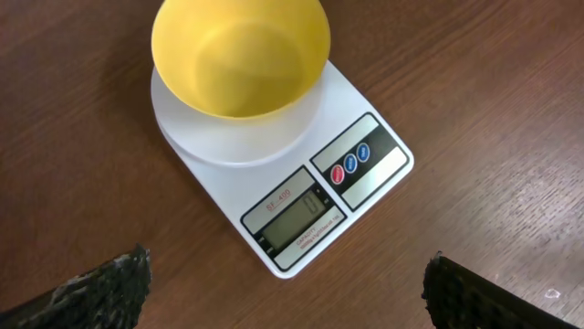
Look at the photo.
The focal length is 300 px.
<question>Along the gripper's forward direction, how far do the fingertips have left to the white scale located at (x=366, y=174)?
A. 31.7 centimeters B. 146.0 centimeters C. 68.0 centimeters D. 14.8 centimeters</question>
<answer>D.</answer>
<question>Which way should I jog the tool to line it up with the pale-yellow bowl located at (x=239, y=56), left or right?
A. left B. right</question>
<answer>A.</answer>
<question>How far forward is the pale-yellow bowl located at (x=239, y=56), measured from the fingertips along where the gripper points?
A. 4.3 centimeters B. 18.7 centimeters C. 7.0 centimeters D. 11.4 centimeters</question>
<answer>B.</answer>
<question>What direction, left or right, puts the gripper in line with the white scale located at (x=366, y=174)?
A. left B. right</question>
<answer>B.</answer>
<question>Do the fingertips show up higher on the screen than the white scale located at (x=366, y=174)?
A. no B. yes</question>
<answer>A.</answer>
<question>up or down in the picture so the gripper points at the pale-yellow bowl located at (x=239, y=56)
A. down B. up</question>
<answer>B.</answer>
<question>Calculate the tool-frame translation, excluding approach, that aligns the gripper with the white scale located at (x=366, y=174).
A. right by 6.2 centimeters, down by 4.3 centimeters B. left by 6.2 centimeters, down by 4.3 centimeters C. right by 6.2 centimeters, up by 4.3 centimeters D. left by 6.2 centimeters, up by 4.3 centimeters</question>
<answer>A.</answer>
